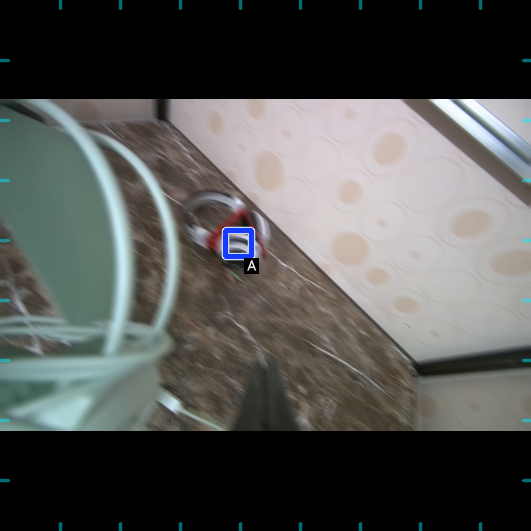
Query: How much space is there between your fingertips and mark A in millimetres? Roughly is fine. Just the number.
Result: 313
